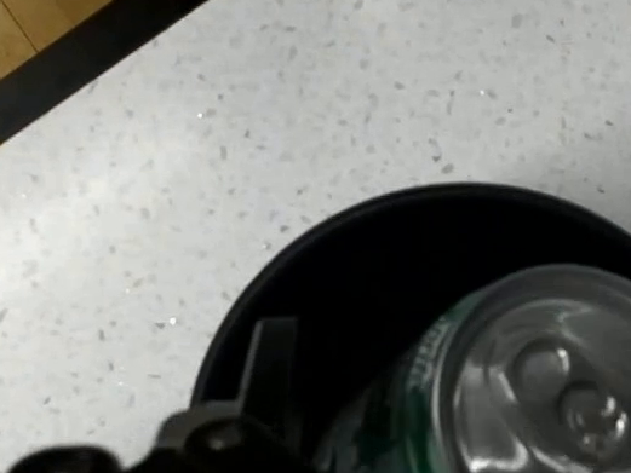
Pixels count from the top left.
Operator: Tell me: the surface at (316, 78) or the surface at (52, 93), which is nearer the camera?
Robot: the surface at (316, 78)
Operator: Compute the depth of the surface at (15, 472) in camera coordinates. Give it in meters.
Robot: 0.111 metres
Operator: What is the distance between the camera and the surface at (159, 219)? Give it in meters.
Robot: 0.258 metres
